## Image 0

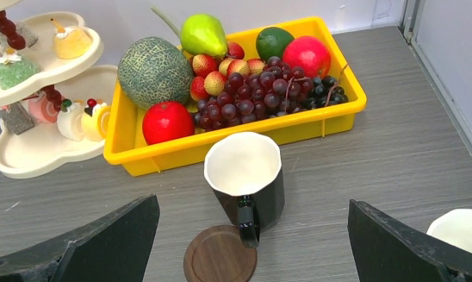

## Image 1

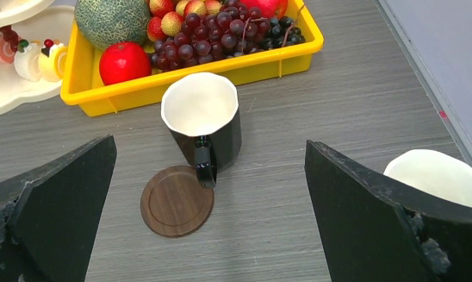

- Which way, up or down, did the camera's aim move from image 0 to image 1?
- down
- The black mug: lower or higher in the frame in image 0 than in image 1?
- lower
